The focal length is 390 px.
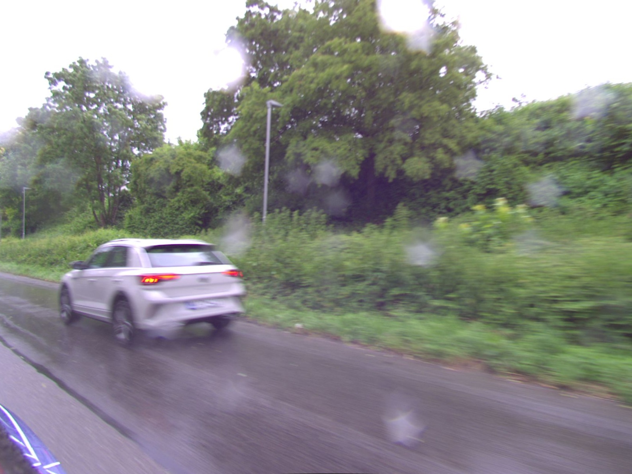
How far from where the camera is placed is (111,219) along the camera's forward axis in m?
37.1

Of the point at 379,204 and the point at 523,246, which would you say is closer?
the point at 523,246

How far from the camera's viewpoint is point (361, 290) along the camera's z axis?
6.96 meters

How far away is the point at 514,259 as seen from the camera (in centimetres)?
556

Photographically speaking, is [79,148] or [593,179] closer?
[593,179]

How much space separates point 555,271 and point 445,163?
8.82 metres

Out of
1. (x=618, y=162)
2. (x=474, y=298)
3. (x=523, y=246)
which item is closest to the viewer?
(x=474, y=298)

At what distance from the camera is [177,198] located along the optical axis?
82.2ft

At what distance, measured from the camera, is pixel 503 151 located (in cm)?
1349

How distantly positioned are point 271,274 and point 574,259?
14.6 ft

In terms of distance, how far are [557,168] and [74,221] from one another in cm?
4965

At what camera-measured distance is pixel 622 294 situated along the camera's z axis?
452cm

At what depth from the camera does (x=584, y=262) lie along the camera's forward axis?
5676 mm

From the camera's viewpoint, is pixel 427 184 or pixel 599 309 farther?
pixel 427 184

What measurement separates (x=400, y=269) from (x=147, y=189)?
24016 mm

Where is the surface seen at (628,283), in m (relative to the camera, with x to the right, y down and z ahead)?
(3.62, 0.52, 4.42)

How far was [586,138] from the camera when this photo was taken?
42.6 ft

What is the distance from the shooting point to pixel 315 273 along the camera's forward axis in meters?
8.14

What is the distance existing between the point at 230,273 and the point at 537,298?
13.1ft

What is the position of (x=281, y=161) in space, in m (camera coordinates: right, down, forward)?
(-1.41, -3.03, 16.36)

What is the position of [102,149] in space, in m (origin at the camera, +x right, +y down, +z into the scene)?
(-19.84, -7.95, 37.52)

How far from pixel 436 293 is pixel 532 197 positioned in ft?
26.9

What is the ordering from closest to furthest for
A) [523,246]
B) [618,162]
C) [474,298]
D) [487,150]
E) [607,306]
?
1. [607,306]
2. [474,298]
3. [523,246]
4. [618,162]
5. [487,150]
